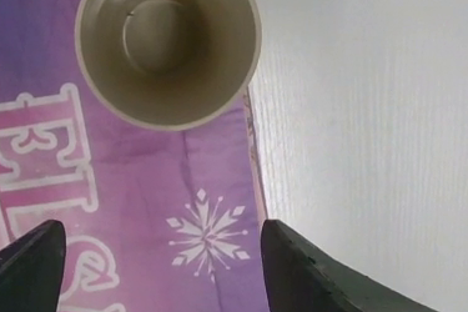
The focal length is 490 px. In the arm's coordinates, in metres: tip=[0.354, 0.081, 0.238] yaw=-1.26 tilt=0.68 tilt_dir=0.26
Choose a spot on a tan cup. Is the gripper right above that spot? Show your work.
Tan cup: at (169, 38)
Going straight down, the gripper lands at: (151, 131)
Error right in the picture: about 0.012 m
Error up in the picture: about 0.067 m
Picture right, in the arm's axes = (cos(yaw), sin(yaw)) = (cos(-1.26), sin(-1.26)) = (0.306, -0.952)
Picture up, in the arm's axes = (-sin(yaw), cos(yaw)) = (0.952, 0.306)
Move = error right * picture right + error up * picture up = 0.012 * (0.306, -0.952) + 0.067 * (0.952, 0.306) = (0.067, 0.009) m
New position = tip + move = (0.354, 0.081) + (0.067, 0.009) = (0.421, 0.090) m
Distance to move = sqrt(0.067^2 + 0.009^2) = 0.068 m
Lined up (within 0.02 m)? 0.068 >= 0.02, so no
